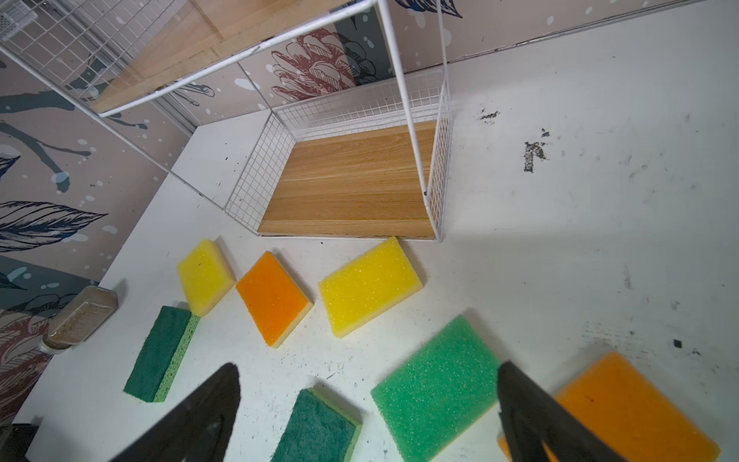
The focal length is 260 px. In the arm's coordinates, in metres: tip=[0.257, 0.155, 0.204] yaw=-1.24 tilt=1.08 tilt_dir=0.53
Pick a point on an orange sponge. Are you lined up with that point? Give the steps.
Orange sponge: pixel (278, 303)
Going straight down, the gripper lands at: (434, 394)
Gap right in the image ≈ -0.191 m
Gap up in the image ≈ 0.099 m
Image right, in the arm's axes = (cos(yaw), sin(yaw)) = (cos(-1.24), sin(-1.24)) = (0.325, -0.946)
Image up, in the arm's axes = (-sin(yaw), cos(yaw)) = (0.946, 0.325)
Move = gap right · image right + gap up · image up = -0.191 · (0.325, -0.946) + 0.099 · (0.946, 0.325) = (0.032, 0.213) m
Goal = tip + move = (0.257, 0.155) + (0.032, 0.213) = (0.289, 0.368) m
Distance to move = √(0.032² + 0.213²) = 0.215 m
Lined up (within 0.02 m)? 0.215 ≥ 0.02, so no
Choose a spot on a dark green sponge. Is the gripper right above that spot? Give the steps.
Dark green sponge: pixel (321, 430)
Going straight down, the gripper lands at: (434, 394)
Gap right in the image ≈ -0.113 m
Gap up in the image ≈ -0.027 m
Image right, in the arm's axes = (cos(yaw), sin(yaw)) = (cos(-1.24), sin(-1.24)) = (0.325, -0.946)
Image up, in the arm's axes = (-sin(yaw), cos(yaw)) = (0.946, 0.325)
Move = gap right · image right + gap up · image up = -0.113 · (0.325, -0.946) + (-0.027) · (0.946, 0.325) = (-0.062, 0.098) m
Goal = tip + move = (0.257, 0.155) + (-0.062, 0.098) = (0.195, 0.253) m
Distance to move = √((-0.062)² + 0.098²) = 0.116 m
Lined up (within 0.02 m)? 0.116 ≥ 0.02, so no
